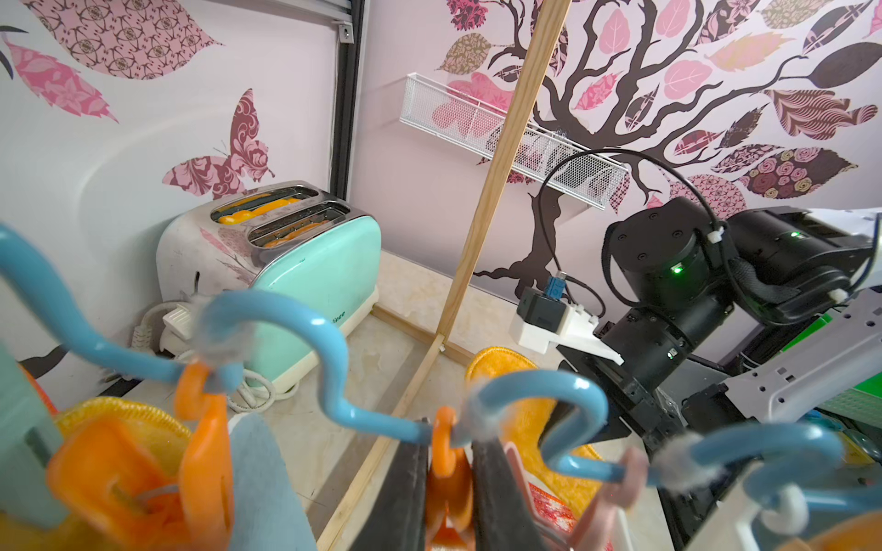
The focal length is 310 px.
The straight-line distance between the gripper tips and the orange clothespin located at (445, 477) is 0.8 in.
